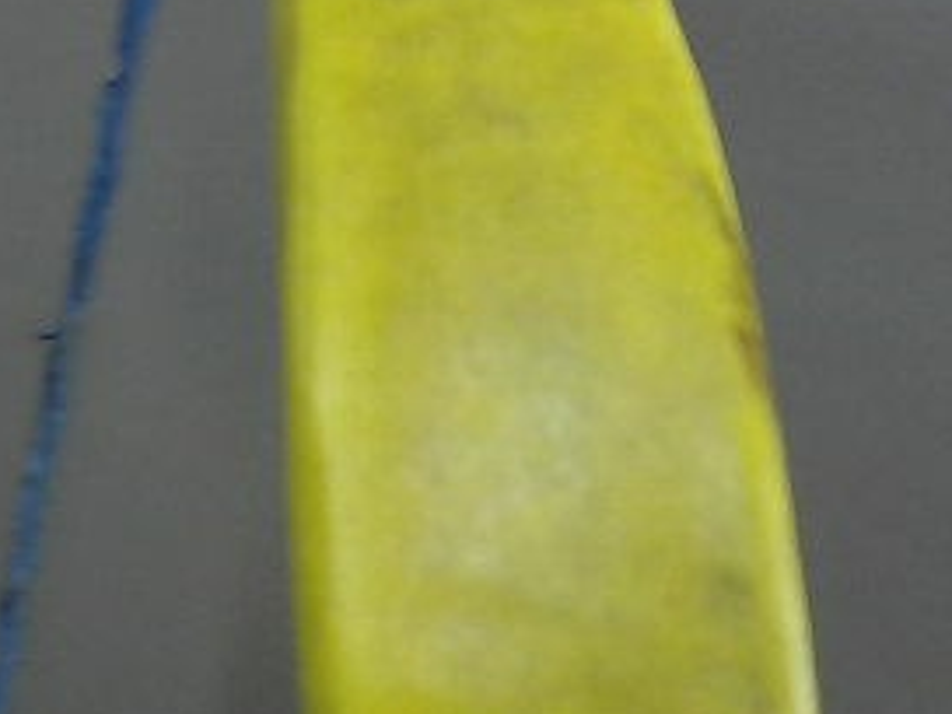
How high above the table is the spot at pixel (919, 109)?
0 mm.
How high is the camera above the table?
342 mm.
